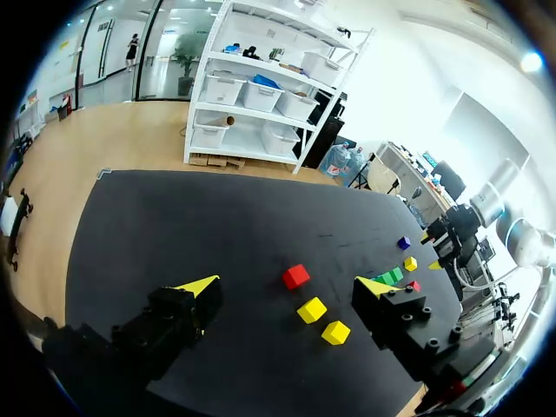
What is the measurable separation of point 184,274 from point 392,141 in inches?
126.87

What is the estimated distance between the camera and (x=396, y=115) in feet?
7.128

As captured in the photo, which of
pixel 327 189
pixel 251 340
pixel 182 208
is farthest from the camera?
pixel 327 189

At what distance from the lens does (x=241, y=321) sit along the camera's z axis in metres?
0.223

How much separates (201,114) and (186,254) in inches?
57.96

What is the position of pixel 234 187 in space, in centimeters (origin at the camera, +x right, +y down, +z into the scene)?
(-11.5, -5.6, 39.7)

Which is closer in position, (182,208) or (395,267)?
(182,208)

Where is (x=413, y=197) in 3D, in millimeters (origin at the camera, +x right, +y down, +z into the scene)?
(1333, -153, 1574)

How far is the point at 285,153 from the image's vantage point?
66.99 inches

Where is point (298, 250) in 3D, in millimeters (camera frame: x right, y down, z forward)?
(23, 75, 353)

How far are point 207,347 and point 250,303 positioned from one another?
3.85 inches

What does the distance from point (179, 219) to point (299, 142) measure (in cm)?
174.0

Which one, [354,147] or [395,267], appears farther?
[354,147]

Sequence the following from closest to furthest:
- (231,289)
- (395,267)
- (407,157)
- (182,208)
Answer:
(231,289) → (182,208) → (395,267) → (407,157)

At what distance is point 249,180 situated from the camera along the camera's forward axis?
433 mm

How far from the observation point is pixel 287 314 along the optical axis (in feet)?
0.846

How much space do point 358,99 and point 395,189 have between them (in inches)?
54.42

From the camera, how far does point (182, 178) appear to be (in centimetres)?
34.9

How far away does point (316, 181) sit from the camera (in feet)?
6.478

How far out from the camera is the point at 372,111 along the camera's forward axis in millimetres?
2097

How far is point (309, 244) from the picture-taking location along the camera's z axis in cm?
37.5

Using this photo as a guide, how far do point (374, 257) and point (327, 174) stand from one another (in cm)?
183.3
